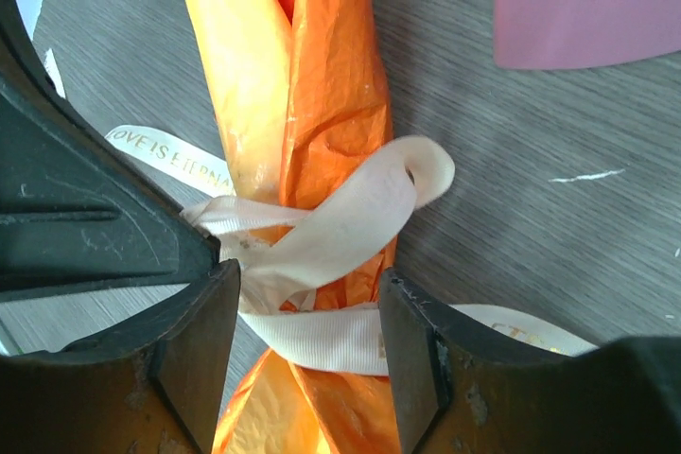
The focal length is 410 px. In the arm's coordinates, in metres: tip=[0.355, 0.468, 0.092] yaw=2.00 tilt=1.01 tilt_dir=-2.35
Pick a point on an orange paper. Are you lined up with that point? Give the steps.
Orange paper: pixel (291, 63)
Going straight down, the gripper lands at: (307, 274)
Error right in the image: about -0.002 m
Error up in the image: about 0.075 m
Image right, in the arm's axes = (cos(yaw), sin(yaw)) = (cos(2.00), sin(2.00)) = (-0.416, 0.909)
Image up, in the arm's axes = (-sin(yaw), cos(yaw)) = (-0.909, -0.416)
Move = error right * image right + error up * image up = -0.002 * (-0.416, 0.909) + 0.075 * (-0.909, -0.416) = (-0.067, -0.033) m
Goal = tip + move = (0.355, 0.468) + (-0.067, -0.033) = (0.288, 0.435) m
Length of the move = sqrt((-0.067)^2 + (-0.033)^2) = 0.075 m
Lined up (within 0.02 m)? 0.075 >= 0.02, so no
